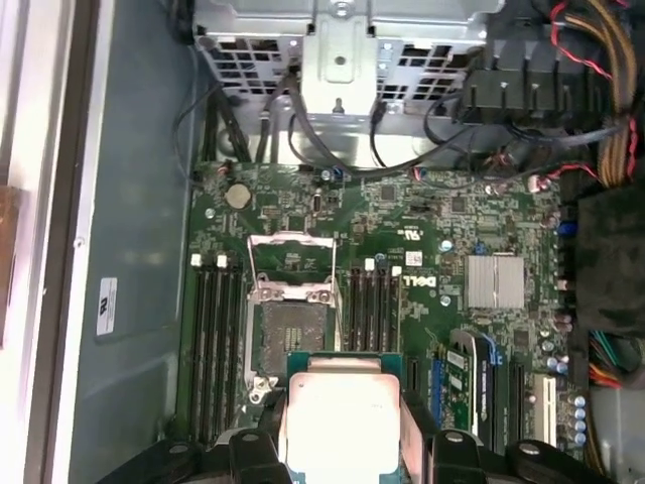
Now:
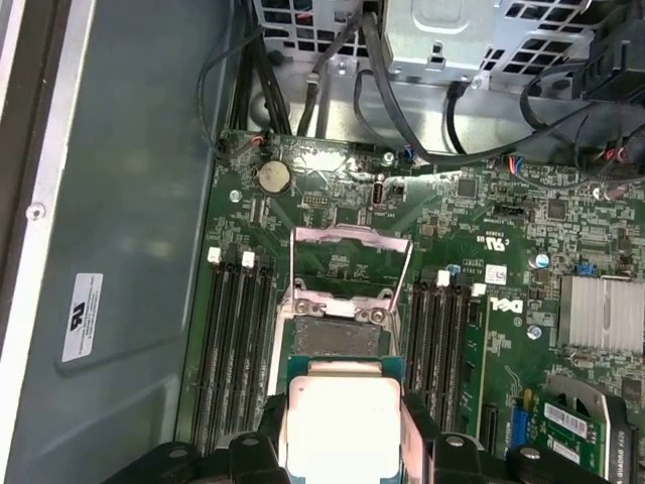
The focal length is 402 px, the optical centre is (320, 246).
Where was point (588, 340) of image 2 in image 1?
[482, 302]
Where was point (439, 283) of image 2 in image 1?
[367, 268]
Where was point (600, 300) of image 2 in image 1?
[490, 272]
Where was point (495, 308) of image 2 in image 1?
[415, 284]
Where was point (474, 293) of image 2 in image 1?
[393, 274]
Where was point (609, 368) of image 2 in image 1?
[503, 323]
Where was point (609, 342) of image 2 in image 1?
[498, 303]
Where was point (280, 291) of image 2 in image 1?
[249, 284]
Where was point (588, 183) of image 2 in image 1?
[481, 182]
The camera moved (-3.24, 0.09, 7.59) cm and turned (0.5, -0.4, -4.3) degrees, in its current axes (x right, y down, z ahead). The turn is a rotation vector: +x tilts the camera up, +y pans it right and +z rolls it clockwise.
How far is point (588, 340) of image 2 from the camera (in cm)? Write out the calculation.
In image 1: (482, 302)
Lens distortion: small
Corrected for the turn = (482, 302) rotated by (-0.5, 0.4, 4.3) degrees = (481, 318)
Parallax in x = 481 - 588 = -107 px
Pixels from centre = 481 - 320 = 161 px
Depth = (focal length * move right - pixels from centre * move ahead) / parallax = (402 * (-3.24) - 161 * 7.59) / (-107) = (-1302.48 - 1221.99) / (-107) = -2524.47 / (-107) = 23.6 cm
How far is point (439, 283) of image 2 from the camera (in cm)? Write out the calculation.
In image 1: (367, 268)
Lens distortion: small
Corrected for the turn = (367, 268) rotated by (-0.5, 0.4, 4.3) degrees = (368, 275)
Parallax in x = 368 - 439 = -71 px
Pixels from centre = 368 - 320 = 48 px
Depth = (focal length * move right - pixels from centre * move ahead) / parallax = (402 * (-3.24) - 48 * 7.59) / (-71) = (-1302.48 - 364.32) / (-71) = -1666.8 / (-71) = 23.5 cm
